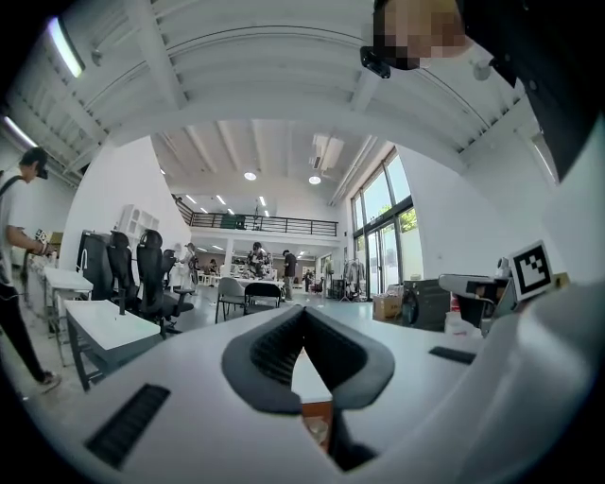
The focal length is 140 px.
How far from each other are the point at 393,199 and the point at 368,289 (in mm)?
2918

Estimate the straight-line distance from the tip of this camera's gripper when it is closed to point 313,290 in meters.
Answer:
6.327

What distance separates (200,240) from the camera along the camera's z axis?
5.559m

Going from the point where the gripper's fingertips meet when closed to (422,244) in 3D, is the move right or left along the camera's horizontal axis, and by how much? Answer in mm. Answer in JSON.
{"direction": "right", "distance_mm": 2271}

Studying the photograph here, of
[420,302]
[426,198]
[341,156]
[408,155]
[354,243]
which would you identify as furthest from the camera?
[354,243]

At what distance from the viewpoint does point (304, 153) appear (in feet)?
16.413

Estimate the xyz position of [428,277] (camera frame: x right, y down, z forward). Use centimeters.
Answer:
(226.8, 68.2, 201.0)

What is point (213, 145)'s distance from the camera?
458.0 cm

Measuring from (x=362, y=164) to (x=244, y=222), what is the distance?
5301 mm

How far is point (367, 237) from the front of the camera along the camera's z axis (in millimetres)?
4770

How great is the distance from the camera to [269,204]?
633.1 cm

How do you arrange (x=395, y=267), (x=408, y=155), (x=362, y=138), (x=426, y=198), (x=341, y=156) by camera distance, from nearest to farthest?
(x=426, y=198) → (x=408, y=155) → (x=395, y=267) → (x=362, y=138) → (x=341, y=156)

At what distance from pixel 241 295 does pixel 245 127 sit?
5269 millimetres

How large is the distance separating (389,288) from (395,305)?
1.556 feet

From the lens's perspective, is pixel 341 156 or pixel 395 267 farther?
pixel 341 156

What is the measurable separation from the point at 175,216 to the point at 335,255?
6.078m

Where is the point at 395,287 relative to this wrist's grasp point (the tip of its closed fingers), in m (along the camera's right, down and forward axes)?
(1.939, 0.954, 2.457)

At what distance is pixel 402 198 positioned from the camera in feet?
10.458

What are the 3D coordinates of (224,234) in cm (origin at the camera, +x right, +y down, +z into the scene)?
(-326.9, -19.1, 562.3)

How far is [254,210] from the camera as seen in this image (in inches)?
244.83

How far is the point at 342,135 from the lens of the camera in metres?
3.912

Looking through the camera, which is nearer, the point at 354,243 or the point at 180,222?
the point at 180,222

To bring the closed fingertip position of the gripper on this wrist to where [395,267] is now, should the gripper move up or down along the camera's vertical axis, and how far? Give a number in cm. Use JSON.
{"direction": "down", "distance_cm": 66.7}

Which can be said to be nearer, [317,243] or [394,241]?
[394,241]

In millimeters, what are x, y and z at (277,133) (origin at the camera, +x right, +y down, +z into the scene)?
(-847, -3708, 4299)

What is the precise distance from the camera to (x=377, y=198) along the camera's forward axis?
429.1cm

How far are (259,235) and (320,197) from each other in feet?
11.091
